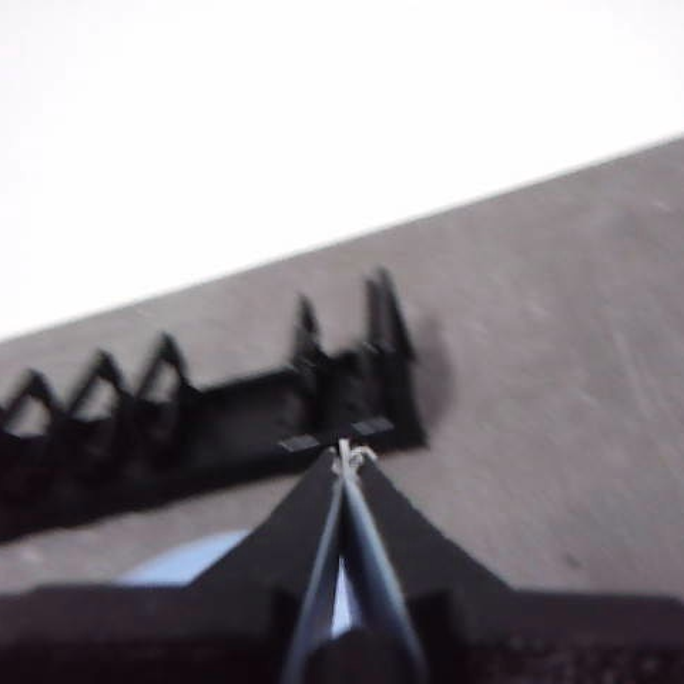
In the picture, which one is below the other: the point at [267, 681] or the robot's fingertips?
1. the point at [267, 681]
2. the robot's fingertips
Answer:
1. the point at [267, 681]
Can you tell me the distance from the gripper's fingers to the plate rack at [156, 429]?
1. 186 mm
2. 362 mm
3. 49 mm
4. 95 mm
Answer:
2. 362 mm
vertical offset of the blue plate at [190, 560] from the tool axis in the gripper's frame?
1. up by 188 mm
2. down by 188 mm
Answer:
2. down by 188 mm
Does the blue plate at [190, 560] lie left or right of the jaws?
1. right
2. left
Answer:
2. left
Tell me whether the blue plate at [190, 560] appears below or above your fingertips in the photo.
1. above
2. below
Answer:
2. below
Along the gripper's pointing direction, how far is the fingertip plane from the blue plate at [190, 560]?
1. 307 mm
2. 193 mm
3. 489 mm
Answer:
2. 193 mm
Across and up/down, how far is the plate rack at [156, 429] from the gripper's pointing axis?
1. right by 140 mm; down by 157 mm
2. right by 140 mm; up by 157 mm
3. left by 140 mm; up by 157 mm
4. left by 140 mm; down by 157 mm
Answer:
4. left by 140 mm; down by 157 mm
